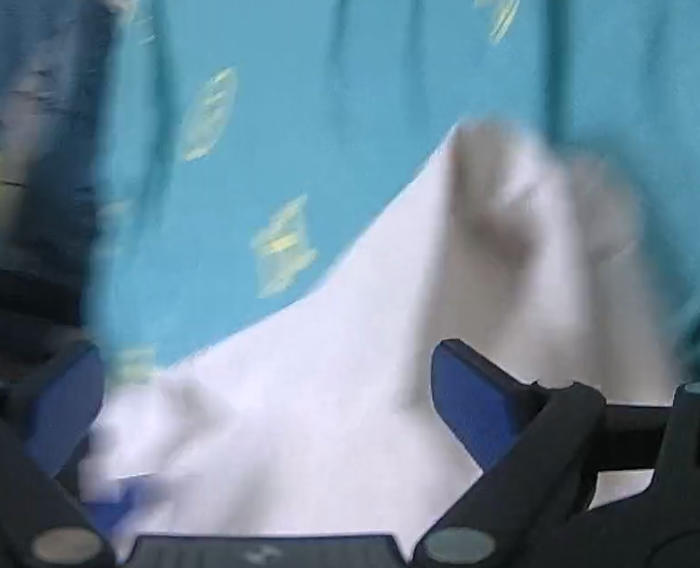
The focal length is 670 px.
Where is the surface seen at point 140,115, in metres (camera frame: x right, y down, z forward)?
(-0.205, -0.164, 0.620)

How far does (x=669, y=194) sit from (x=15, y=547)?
22.5cm

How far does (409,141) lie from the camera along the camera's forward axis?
0.32m

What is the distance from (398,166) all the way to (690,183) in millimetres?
151

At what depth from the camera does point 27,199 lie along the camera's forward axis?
1.08 meters

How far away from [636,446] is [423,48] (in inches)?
11.11

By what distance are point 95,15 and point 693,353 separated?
130.1 centimetres

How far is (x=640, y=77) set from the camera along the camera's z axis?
0.24m

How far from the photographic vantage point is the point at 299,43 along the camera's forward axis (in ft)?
1.42

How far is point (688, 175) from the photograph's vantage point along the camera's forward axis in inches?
8.48

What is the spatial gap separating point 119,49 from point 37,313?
17.35 inches

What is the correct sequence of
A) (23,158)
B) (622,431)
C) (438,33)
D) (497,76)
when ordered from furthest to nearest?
(23,158) → (438,33) → (497,76) → (622,431)

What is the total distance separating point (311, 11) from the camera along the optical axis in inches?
16.81

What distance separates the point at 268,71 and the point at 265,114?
38mm

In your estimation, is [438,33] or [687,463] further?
[438,33]

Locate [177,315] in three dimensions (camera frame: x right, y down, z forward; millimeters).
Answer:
(-123, 24, 470)

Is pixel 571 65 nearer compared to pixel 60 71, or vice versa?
pixel 571 65

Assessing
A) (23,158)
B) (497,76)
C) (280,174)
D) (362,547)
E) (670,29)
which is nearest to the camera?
(362,547)

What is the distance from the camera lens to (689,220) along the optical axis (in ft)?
0.69

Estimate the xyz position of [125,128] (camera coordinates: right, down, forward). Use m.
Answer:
(-0.234, -0.161, 0.660)

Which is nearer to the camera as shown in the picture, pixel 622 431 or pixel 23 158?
pixel 622 431

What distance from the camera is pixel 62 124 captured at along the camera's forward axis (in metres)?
1.02

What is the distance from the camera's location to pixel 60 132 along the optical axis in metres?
1.03
